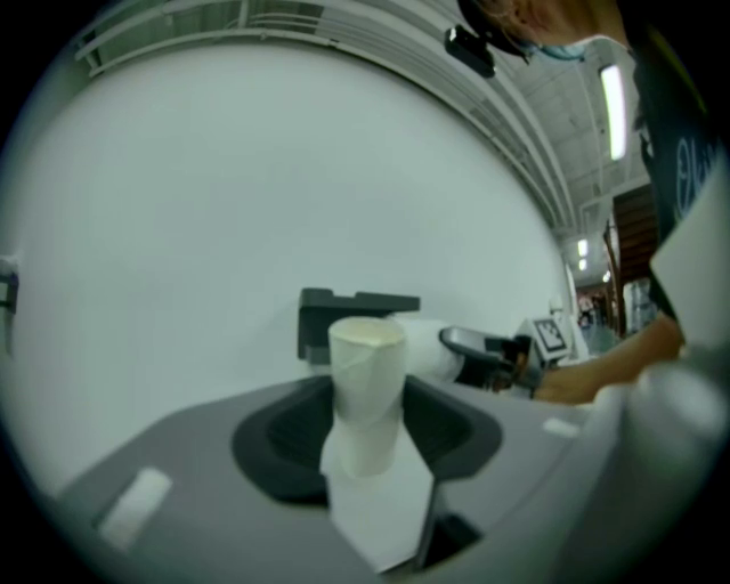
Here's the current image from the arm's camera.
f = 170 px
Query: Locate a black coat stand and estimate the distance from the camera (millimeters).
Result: no black coat stand visible
Query: Locate any new roll and estimate the distance from the camera (millimeters).
Result: (x=429, y=342), 189 millimetres
